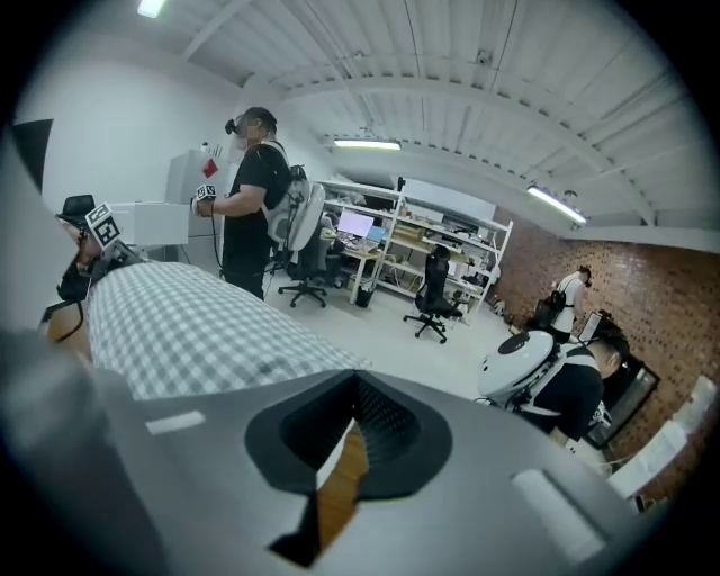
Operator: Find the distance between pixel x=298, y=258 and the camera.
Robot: ~203.8 centimeters
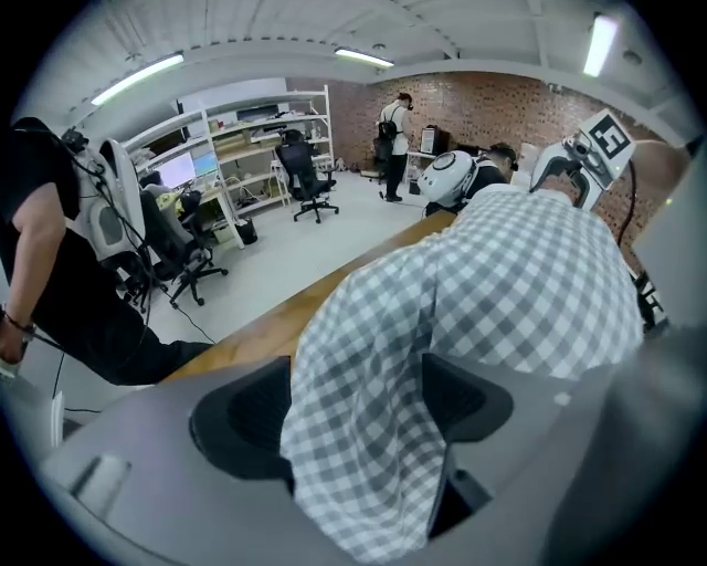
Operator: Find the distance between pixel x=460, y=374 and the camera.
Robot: ~6.7 centimeters
